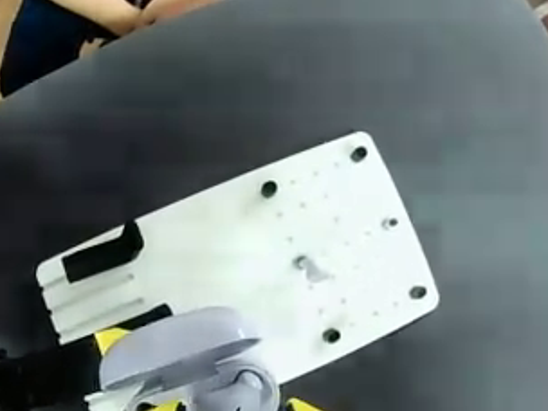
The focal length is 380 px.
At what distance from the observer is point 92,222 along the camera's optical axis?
28.3 cm

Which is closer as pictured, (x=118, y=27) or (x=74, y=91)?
(x=74, y=91)

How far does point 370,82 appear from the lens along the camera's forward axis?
335 mm

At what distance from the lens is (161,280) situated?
0.892 feet

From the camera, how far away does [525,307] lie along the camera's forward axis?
1.005ft

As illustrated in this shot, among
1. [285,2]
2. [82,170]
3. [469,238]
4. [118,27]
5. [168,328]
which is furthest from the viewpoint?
[118,27]

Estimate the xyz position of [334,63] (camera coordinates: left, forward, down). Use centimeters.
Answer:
(-5.6, 33.5, -13.2)

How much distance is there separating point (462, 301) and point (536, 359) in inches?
4.77

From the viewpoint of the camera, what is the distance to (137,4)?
62.6cm

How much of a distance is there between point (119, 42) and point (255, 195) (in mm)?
203

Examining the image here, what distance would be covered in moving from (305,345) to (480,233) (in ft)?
0.627

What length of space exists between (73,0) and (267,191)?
530mm

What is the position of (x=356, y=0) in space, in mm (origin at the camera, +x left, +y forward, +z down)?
(-88, 358, -220)

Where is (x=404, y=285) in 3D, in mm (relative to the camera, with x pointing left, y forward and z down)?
(-106, 291, 62)

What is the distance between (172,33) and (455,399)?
0.422 metres

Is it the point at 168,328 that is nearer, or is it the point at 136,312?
the point at 168,328

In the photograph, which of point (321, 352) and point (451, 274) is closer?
point (321, 352)

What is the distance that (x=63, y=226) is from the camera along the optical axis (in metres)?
0.279

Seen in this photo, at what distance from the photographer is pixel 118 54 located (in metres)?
0.319

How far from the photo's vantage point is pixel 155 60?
1.050 ft

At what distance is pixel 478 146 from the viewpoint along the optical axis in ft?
1.099

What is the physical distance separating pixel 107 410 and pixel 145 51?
1.028 feet

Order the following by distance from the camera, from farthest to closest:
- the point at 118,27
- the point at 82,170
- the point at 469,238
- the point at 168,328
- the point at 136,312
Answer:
the point at 118,27, the point at 469,238, the point at 82,170, the point at 136,312, the point at 168,328
